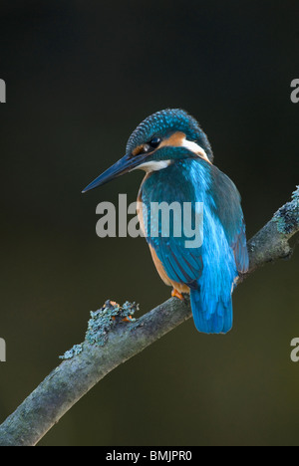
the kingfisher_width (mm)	55
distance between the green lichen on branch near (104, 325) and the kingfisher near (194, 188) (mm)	89
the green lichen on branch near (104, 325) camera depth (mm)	459
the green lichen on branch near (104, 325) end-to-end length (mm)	47
